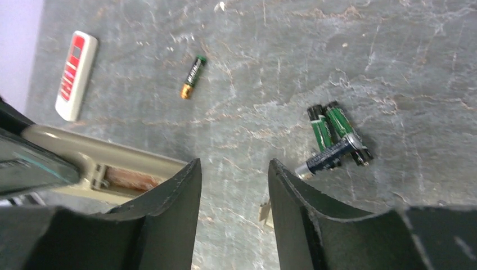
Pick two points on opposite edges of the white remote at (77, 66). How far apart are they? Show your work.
True size ≈ 13.4 cm
Endpoints: (64, 119), (87, 33)
Size in pixels = sqrt((87 - 64)^2 + (119 - 33)^2) = 89 px
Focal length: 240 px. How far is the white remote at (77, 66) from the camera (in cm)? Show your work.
Distance = focal length * true size / size in pixels = 240 * 13.4 / 89 = 36.1 cm
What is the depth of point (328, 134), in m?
0.153
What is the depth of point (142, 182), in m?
0.200
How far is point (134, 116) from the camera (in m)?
0.290
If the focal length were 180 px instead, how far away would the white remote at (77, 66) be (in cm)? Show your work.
Distance = focal length * true size / size in pixels = 180 * 13.4 / 89 = 27.1 cm
